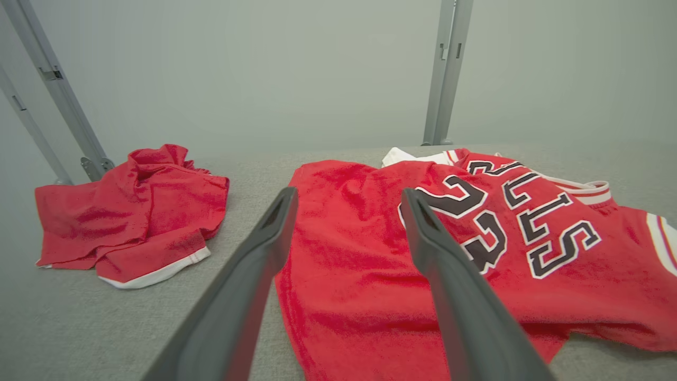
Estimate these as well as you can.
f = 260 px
more distant of pixel (x=423, y=120) / pixel (x=440, y=352): pixel (x=423, y=120)
pixel (x=570, y=190) vs pixel (x=128, y=136) farther: pixel (x=128, y=136)
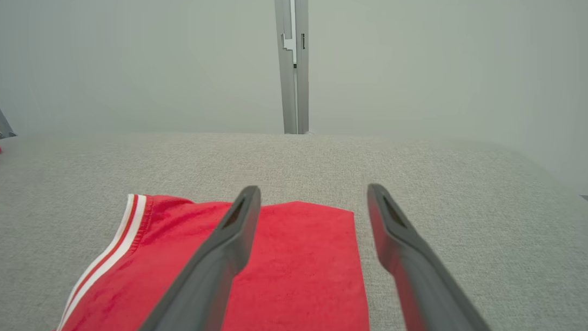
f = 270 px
more distant of pixel (x=105, y=18) / pixel (x=74, y=325): pixel (x=105, y=18)
pixel (x=508, y=313) vs pixel (x=211, y=174) farther: pixel (x=211, y=174)
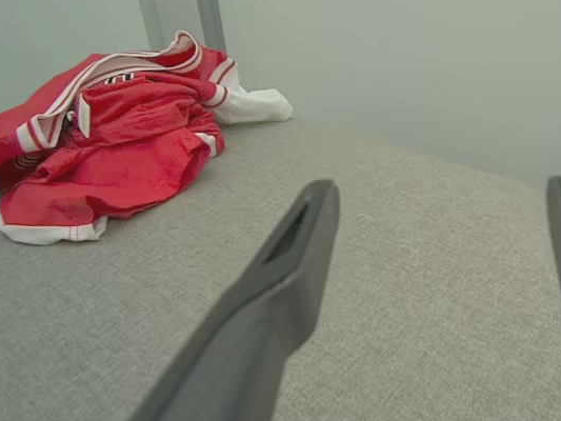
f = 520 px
more distant of pixel (x=213, y=357) / pixel (x=421, y=260): pixel (x=421, y=260)
pixel (x=380, y=333) vs pixel (x=32, y=262) farther: pixel (x=32, y=262)
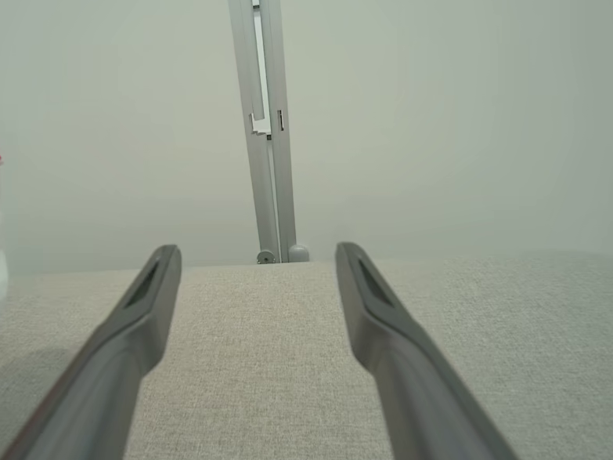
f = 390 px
more distant of pixel (x=443, y=198) / pixel (x=263, y=428): pixel (x=443, y=198)
